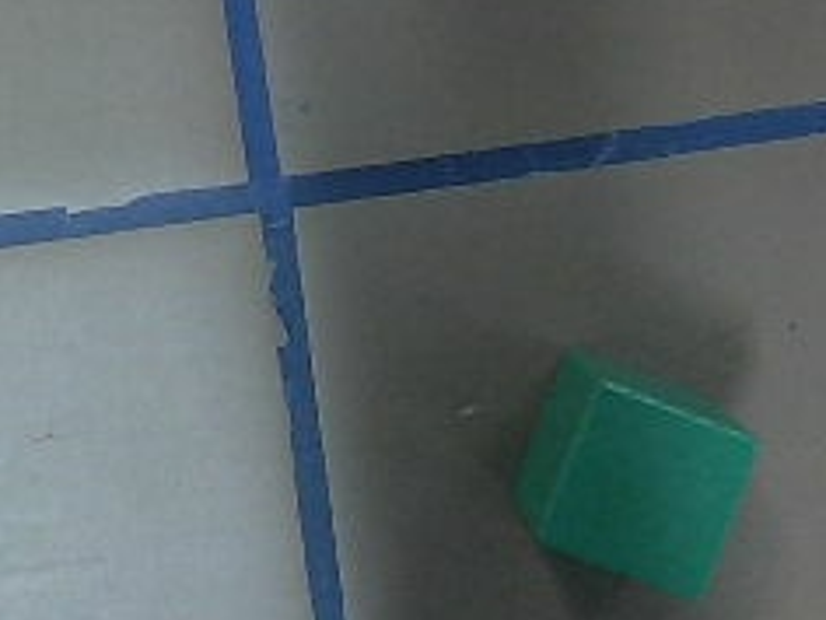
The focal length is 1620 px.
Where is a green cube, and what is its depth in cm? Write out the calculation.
Location: (635, 471)
Edge pixels: (533, 438), (736, 512)
Apparent size = sqrt((736 - 533)^2 + (512 - 438)^2) = 216 px
Actual size: about 5.9 cm
Distance = focal length * actual size / apparent size = 1620 * 5.9 / 216 = 44.2 cm
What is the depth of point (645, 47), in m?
0.49
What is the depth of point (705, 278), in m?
0.49
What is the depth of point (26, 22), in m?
0.49
